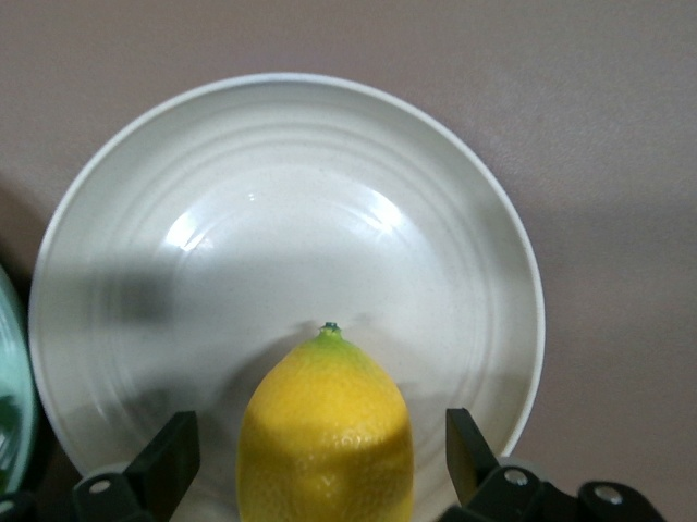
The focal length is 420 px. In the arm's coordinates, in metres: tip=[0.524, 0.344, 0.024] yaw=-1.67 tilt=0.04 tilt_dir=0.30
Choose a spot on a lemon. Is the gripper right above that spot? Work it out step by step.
Lemon: pixel (326, 430)
Where the gripper would land: (323, 415)
Gap right in the picture: about 0.004 m
Gap up in the picture: about 0.013 m (measured parallel to the ground, though from here the point appears below the landing spot)
Picture right, in the arm's axes = (cos(yaw), sin(yaw)) = (cos(-1.67), sin(-1.67)) = (-0.099, -0.995)
Picture up, in the arm's axes = (-sin(yaw), cos(yaw)) = (0.995, -0.099)
Move = gap right * picture right + gap up * picture up = 0.004 * (-0.099, -0.995) + 0.013 * (0.995, -0.099) = (0.013, -0.005) m
Goal = tip + move = (0.524, 0.344) + (0.013, -0.005) = (0.537, 0.339) m
Length of the move = sqrt(0.013^2 + (-0.005)^2) = 0.014 m
Lined up (within 0.02 m)? 0.014 < 0.02, so yes
